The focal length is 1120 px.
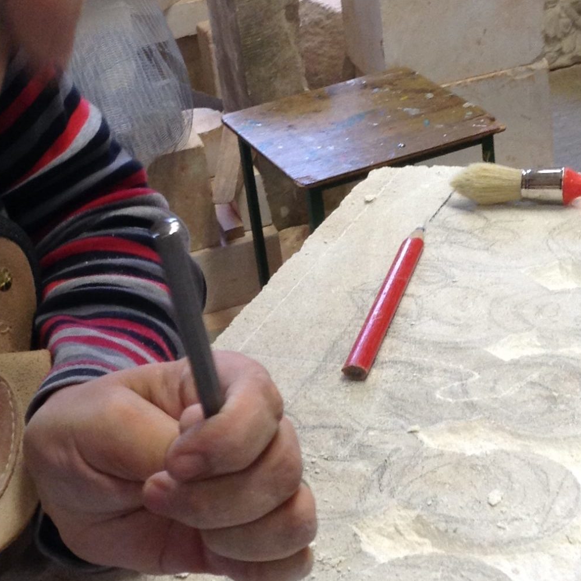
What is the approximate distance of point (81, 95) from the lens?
103 cm

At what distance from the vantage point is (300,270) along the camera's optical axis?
4.19 feet

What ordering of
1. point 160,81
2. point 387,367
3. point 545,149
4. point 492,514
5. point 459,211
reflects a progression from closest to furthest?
point 492,514 < point 387,367 < point 459,211 < point 160,81 < point 545,149

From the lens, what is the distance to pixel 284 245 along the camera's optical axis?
9.85ft

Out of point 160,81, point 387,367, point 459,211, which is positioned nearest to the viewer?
point 387,367

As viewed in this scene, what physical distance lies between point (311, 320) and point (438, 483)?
0.29m

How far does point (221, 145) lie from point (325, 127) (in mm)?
857

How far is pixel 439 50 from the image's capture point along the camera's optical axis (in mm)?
2952

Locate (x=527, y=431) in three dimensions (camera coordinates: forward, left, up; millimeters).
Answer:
(982, -203, -121)

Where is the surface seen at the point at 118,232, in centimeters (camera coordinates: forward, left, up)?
(98, 15, 5)

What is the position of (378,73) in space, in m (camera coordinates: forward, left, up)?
(2.76, -0.22, 0.54)

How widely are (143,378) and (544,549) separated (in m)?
0.33

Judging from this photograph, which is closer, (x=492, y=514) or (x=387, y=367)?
(x=492, y=514)

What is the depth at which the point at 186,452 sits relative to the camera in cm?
66

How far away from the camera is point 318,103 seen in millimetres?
2592

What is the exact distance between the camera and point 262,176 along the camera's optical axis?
3.03 m

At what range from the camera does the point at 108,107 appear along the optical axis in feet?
8.02

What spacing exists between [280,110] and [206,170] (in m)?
0.26

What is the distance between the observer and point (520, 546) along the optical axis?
34.0 inches

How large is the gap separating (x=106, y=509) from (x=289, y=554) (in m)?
0.14

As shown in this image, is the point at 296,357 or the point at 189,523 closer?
the point at 189,523

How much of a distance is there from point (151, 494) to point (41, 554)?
0.26 meters

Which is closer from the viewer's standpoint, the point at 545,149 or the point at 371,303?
the point at 371,303
